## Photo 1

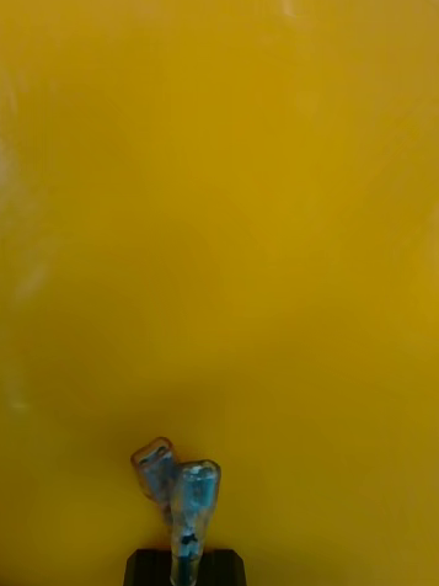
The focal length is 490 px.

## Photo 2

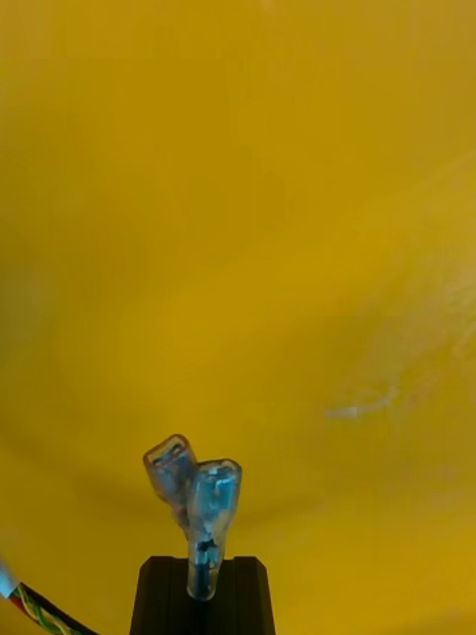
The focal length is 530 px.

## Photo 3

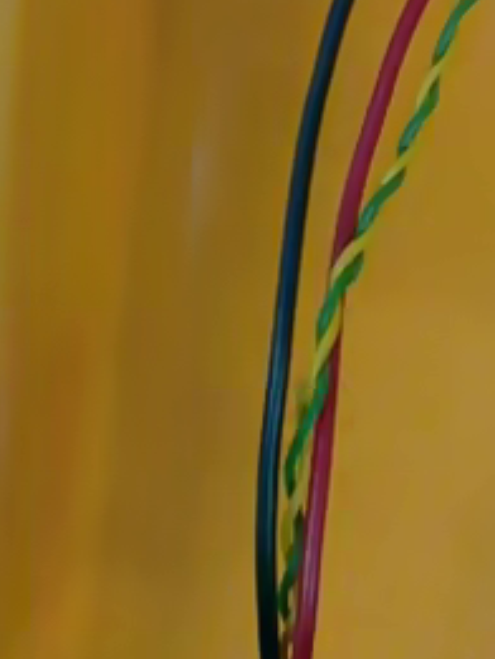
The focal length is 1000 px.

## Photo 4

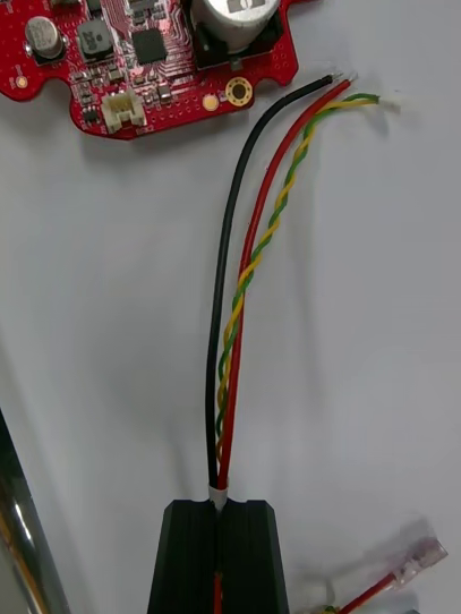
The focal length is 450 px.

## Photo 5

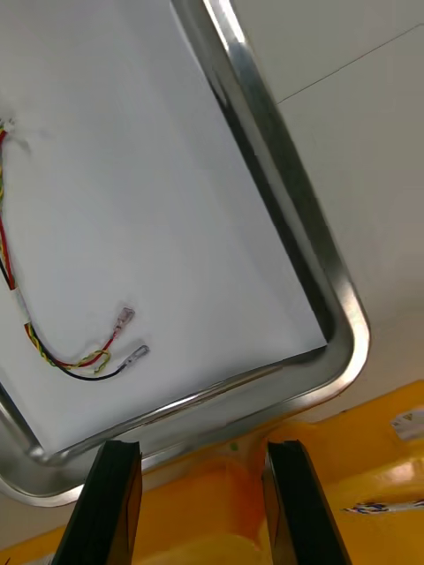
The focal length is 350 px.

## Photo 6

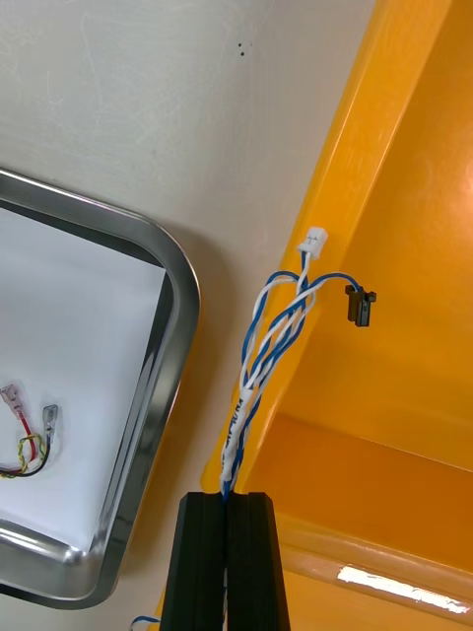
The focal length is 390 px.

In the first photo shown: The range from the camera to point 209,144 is 63 mm.
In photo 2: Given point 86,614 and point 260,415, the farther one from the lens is point 86,614.
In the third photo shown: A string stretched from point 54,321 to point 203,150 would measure 47 mm.
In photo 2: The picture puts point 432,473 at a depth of 142 mm.
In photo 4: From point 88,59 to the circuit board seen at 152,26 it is 15 mm.
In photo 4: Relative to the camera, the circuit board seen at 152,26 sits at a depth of 91 mm.
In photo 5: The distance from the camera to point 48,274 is 217 mm.
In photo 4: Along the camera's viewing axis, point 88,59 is 90 mm out.
